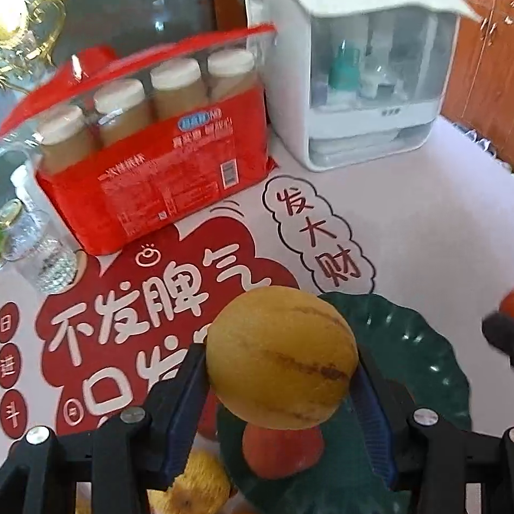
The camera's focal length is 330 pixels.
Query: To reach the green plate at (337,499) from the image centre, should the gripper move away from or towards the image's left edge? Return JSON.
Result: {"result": "away from"}
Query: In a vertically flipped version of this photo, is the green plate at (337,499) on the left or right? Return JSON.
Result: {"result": "right"}
